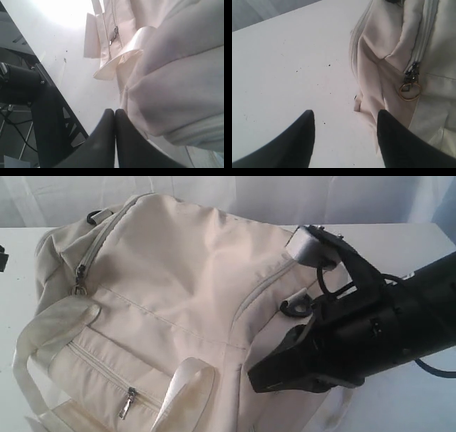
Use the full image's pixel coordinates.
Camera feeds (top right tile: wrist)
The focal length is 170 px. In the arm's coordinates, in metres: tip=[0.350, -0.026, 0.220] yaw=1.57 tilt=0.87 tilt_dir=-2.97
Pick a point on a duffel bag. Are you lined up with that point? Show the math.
Duffel bag: pixel (428, 70)
Spot straight below the gripper: (369, 151)
Error right in the picture ≈ 0.092 m
Error up in the picture ≈ 0.086 m
Picture right, in the arm's axes = (cos(yaw), sin(yaw)) = (cos(1.57), sin(1.57)) = (0.001, 1.000)
Picture up, in the arm's axes = (-sin(yaw), cos(yaw)) = (-1.000, 0.001)
Move = error right × picture right + error up × picture up = 0.092 × (0.001, 1.000) + 0.086 × (-1.000, 0.001) = (-0.086, 0.092) m
Target = tip + move = (0.350, -0.026) + (-0.086, 0.092) = (0.264, 0.066) m
Distance to move = √((-0.086)² + 0.092²) = 0.126 m
Lined up (within 0.02 m)? 0.126 ≥ 0.02, so no
